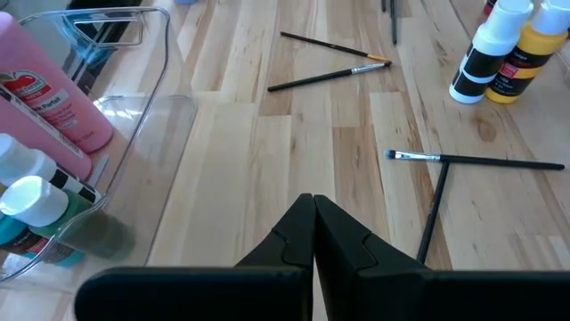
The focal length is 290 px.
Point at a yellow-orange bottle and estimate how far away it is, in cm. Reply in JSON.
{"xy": [545, 31], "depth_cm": 24.1}
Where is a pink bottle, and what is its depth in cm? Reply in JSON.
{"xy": [32, 77], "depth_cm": 24.3}
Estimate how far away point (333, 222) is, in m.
0.081
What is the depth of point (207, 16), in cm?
45.9
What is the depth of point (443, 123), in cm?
29.9
